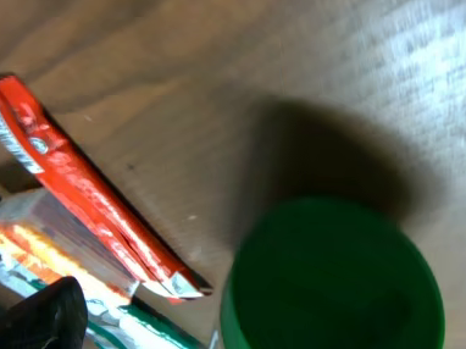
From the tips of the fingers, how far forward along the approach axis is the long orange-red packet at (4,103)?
74 millimeters.
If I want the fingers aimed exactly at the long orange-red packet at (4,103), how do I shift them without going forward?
Left: 105 millimeters and up: 27 millimeters.
